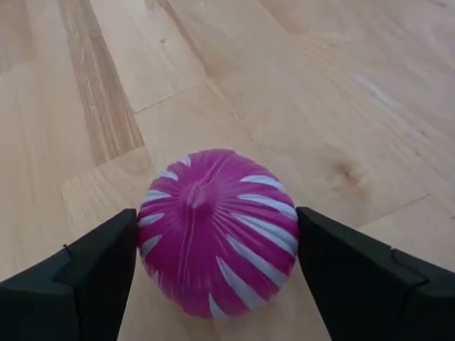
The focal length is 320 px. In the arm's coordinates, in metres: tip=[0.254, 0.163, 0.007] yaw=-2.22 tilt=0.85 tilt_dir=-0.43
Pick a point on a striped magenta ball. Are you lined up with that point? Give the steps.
Striped magenta ball: pixel (219, 227)
Spot straight below the gripper: (215, 221)
Error right in the picture ≈ 0.004 m
Error up in the picture ≈ -0.008 m
Picture right, in the arm's axes = (cos(yaw), sin(yaw)) = (cos(-2.22), sin(-2.22)) = (-0.605, -0.797)
Picture up, in the arm's axes = (-sin(yaw), cos(yaw)) = (0.797, -0.605)
Move = error right × picture right + error up × picture up = 0.004 × (-0.605, -0.797) + (-0.008) × (0.797, -0.605) = (-0.009, 0.002) m
Target = tip + move = (0.254, 0.163) + (-0.009, 0.002) = (0.245, 0.165) m
Distance to move = √((-0.009)² + 0.002²) = 0.009 m
Lined up (within 0.02 m)? 0.009 < 0.02, so yes
